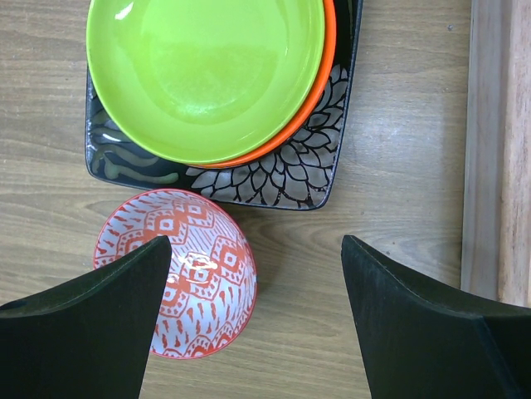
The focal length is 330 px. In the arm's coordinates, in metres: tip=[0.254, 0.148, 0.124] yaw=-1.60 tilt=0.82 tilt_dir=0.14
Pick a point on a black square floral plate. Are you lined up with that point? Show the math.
Black square floral plate: at (292, 178)
Going straight down, the gripper lands at: (284, 217)
Gap right in the image: about 0.008 m
Gap up in the image: about 0.030 m
Image right, in the arm's axes = (cos(yaw), sin(yaw)) = (cos(-1.60), sin(-1.60)) = (-0.029, -1.000)
Image up, in the arm's axes = (-sin(yaw), cos(yaw)) = (1.000, -0.029)
Move = gap right * image right + gap up * image up = 0.008 * (-0.029, -1.000) + 0.030 * (1.000, -0.029) = (0.030, -0.009) m
Goal = tip + move = (0.254, 0.148) + (0.030, -0.009) = (0.284, 0.139) m
Length of the move = sqrt(0.030^2 + (-0.009)^2) = 0.031 m
Lined up (within 0.02 m)? 0.031 >= 0.02, so no
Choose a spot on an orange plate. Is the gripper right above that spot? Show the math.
Orange plate: at (328, 50)
Going straight down, the gripper lands at: (284, 217)
Gap right in the image: about 0.034 m
Gap up in the image: about 0.102 m
Image right, in the arm's axes = (cos(yaw), sin(yaw)) = (cos(-1.60), sin(-1.60)) = (-0.029, -1.000)
Image up, in the arm's axes = (-sin(yaw), cos(yaw)) = (1.000, -0.029)
Move = gap right * image right + gap up * image up = 0.034 * (-0.029, -1.000) + 0.102 * (1.000, -0.029) = (0.101, -0.037) m
Goal = tip + move = (0.254, 0.148) + (0.101, -0.037) = (0.355, 0.111) m
Length of the move = sqrt(0.101^2 + (-0.037)^2) = 0.108 m
Lined up (within 0.02 m)? 0.108 >= 0.02, so no
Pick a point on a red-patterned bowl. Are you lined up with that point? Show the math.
Red-patterned bowl: at (209, 298)
Going straight down, the gripper lands at: (284, 217)
Gap right in the image: about -0.059 m
Gap up in the image: about -0.065 m
Image right, in the arm's axes = (cos(yaw), sin(yaw)) = (cos(-1.60), sin(-1.60)) = (-0.029, -1.000)
Image up, in the arm's axes = (-sin(yaw), cos(yaw)) = (1.000, -0.029)
Move = gap right * image right + gap up * image up = -0.059 * (-0.029, -1.000) + (-0.065) * (1.000, -0.029) = (-0.063, 0.061) m
Goal = tip + move = (0.254, 0.148) + (-0.063, 0.061) = (0.191, 0.209) m
Length of the move = sqrt((-0.063)^2 + 0.061^2) = 0.088 m
Lined up (within 0.02 m)? 0.088 >= 0.02, so no
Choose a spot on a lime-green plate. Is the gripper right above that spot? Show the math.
Lime-green plate: at (200, 79)
Going straight down, the gripper lands at: (284, 217)
Gap right in the image: about -0.048 m
Gap up in the image: about 0.094 m
Image right, in the arm's axes = (cos(yaw), sin(yaw)) = (cos(-1.60), sin(-1.60)) = (-0.029, -1.000)
Image up, in the arm's axes = (-sin(yaw), cos(yaw)) = (1.000, -0.029)
Move = gap right * image right + gap up * image up = -0.048 * (-0.029, -1.000) + 0.094 * (1.000, -0.029) = (0.095, 0.045) m
Goal = tip + move = (0.254, 0.148) + (0.095, 0.045) = (0.349, 0.193) m
Length of the move = sqrt(0.095^2 + 0.045^2) = 0.105 m
Lined up (within 0.02 m)? 0.105 >= 0.02, so no
